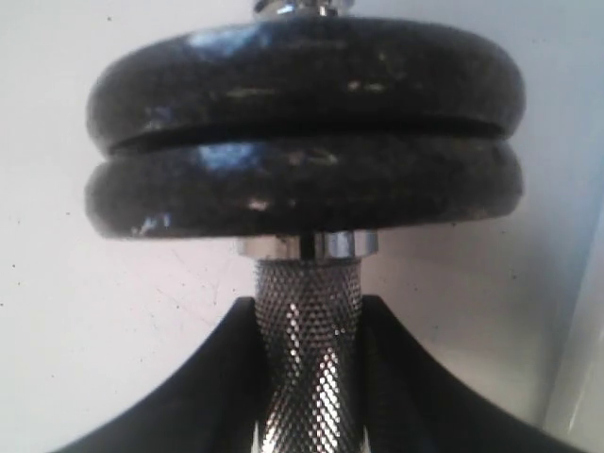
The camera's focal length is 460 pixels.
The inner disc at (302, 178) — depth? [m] about 0.058 meters
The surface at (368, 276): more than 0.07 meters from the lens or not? yes
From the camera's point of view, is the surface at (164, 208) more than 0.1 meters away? no
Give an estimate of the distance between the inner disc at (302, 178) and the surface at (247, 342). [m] about 0.047 meters
